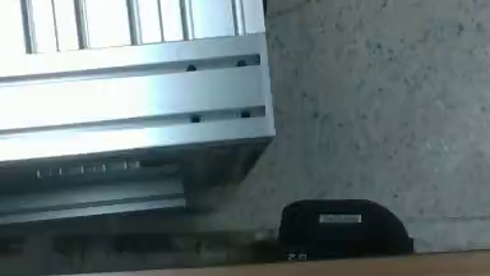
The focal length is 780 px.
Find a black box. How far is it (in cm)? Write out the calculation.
Position in the image: (340, 228)
Endpoints: (278, 230), (406, 230)
Size in pixels = 406 - 278 = 128 px
Physical size: about 13.8 cm
Distance = focal length * physical size / size in pixels = 780 * 13.8 / 128 = 84.1 cm
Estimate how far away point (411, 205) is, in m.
1.23
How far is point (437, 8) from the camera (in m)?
1.23
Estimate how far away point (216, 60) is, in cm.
44.2
